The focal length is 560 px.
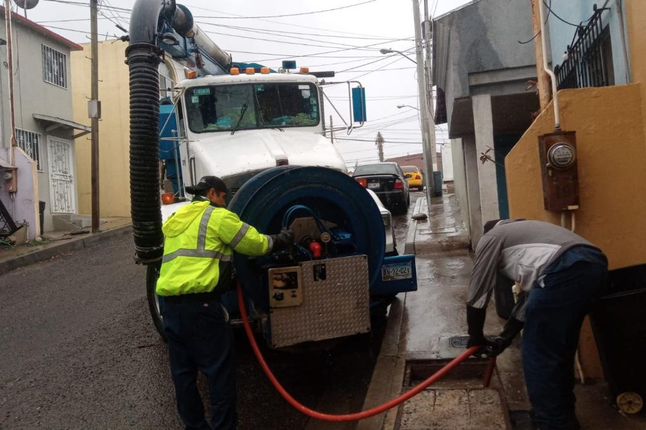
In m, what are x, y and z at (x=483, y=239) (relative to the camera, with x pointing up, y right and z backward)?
(-0.15, 0.97, -3.39)

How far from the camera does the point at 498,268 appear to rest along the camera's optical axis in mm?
3393

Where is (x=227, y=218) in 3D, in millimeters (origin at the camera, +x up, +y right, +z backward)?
(-23, -623, -3650)

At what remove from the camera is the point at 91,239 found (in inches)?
583

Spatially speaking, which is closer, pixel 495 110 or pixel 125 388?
pixel 125 388

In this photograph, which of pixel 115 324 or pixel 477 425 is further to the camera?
pixel 115 324

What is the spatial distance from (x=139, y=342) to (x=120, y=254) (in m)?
6.68

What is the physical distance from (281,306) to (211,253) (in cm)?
70

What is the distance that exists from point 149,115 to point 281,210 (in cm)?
160

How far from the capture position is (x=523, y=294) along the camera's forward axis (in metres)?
3.59

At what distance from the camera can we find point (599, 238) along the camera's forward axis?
391 centimetres

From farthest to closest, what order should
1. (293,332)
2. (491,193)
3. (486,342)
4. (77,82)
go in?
1. (77,82)
2. (491,193)
3. (293,332)
4. (486,342)

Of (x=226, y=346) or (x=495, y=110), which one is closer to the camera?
(x=226, y=346)

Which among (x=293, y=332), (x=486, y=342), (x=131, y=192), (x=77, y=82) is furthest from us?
(x=77, y=82)

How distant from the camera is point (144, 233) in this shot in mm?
4875

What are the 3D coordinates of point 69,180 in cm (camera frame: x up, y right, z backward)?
(114, -827, -1823)

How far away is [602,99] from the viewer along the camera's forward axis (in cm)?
381

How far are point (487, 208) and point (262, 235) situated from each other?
15.6ft

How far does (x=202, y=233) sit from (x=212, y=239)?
73 millimetres

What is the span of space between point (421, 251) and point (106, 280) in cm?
524

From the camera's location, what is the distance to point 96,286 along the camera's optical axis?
8.72m

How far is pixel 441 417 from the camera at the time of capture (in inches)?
144

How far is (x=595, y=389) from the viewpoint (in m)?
3.82
